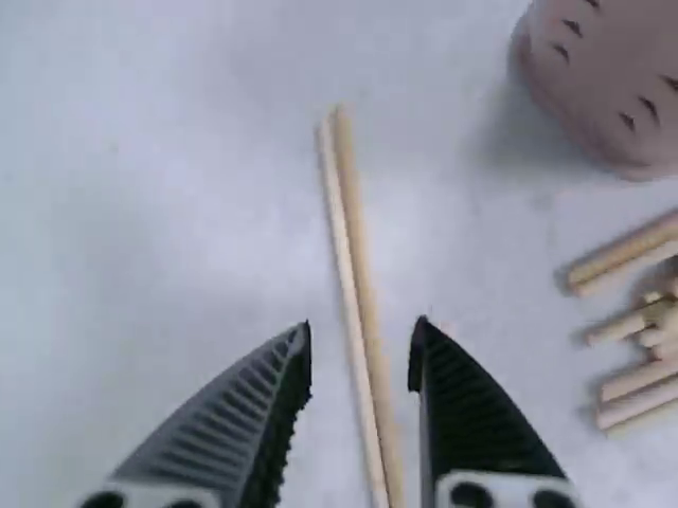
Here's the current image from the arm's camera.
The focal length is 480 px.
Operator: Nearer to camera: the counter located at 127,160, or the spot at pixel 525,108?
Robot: The spot at pixel 525,108
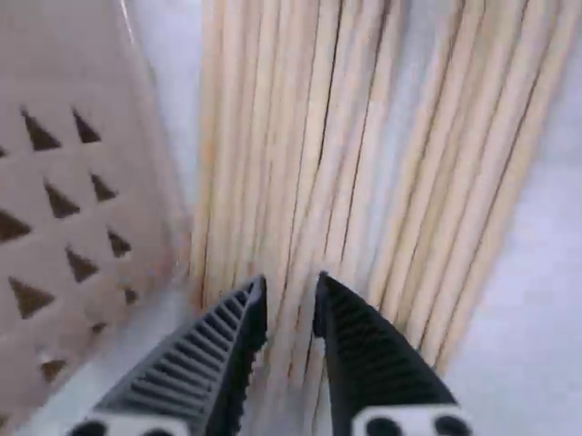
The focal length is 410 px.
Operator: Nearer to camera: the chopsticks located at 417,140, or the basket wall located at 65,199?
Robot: The basket wall
